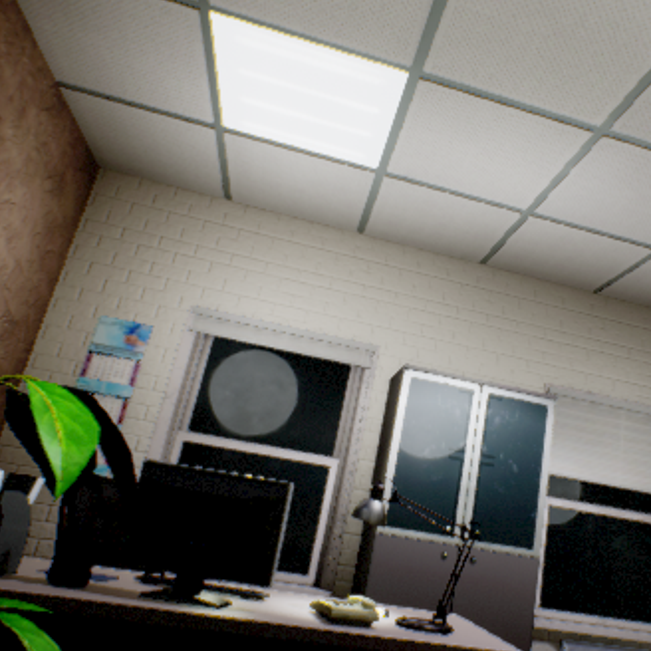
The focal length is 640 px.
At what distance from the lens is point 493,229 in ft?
14.3

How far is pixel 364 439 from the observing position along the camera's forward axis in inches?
180

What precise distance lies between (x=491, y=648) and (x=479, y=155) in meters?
2.57

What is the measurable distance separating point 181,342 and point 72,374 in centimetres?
69

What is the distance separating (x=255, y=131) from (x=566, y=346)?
286cm

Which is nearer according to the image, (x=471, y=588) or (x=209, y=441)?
(x=471, y=588)

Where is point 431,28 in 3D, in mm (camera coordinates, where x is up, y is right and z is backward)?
(1319, 488, -2772)

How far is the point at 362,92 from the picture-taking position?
3.31 metres

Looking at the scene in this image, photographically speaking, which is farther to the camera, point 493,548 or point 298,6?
point 493,548

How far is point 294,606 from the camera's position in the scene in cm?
241

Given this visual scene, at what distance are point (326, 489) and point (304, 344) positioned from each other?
1.04 metres

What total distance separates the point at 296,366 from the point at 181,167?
5.26 ft

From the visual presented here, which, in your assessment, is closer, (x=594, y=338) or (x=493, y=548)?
(x=493, y=548)

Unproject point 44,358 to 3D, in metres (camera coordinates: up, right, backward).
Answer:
(-0.21, -1.76, -4.57)

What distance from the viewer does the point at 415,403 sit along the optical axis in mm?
4112

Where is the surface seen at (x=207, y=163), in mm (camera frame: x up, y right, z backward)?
(1084, -740, -4475)

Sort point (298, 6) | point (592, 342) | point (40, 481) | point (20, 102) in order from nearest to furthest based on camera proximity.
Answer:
point (40, 481), point (298, 6), point (20, 102), point (592, 342)

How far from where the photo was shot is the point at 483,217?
424 cm

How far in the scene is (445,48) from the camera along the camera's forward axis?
9.33 ft

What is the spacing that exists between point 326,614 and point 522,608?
2154 millimetres

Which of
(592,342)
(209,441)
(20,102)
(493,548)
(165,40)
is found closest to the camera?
(165,40)

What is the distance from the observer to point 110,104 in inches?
160

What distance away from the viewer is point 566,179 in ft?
11.7
